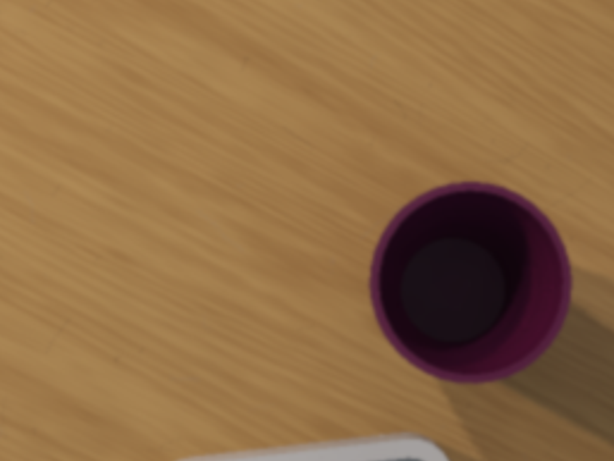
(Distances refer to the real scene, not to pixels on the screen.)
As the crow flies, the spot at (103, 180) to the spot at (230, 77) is six centimetres.
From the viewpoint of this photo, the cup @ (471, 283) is forty-three centimetres away.
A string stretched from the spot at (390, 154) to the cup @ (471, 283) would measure six centimetres.
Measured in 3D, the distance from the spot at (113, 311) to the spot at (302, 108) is eleven centimetres.
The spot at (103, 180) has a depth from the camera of forty-five centimetres.
